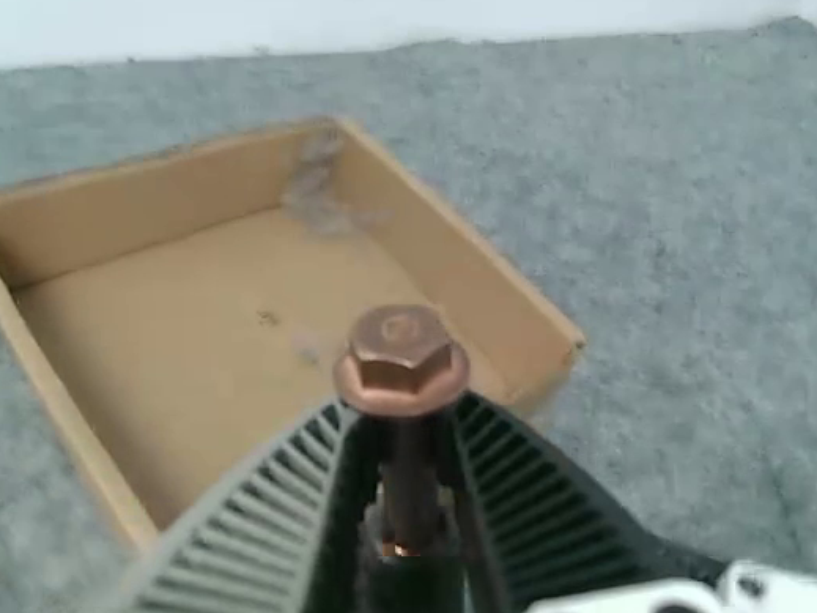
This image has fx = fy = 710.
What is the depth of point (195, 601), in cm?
8.1
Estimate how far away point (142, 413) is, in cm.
24.0
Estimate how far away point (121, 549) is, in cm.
20.6
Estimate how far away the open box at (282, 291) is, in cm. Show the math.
True size ≈ 16.0 cm
Edges: (32, 379), (469, 226)
Apparent size = √((469 − 32)² + (379 − 226)²) = 463 px
Depth = focal length × true size / apparent size = 710 × 16.0 / 463 = 24.5 cm
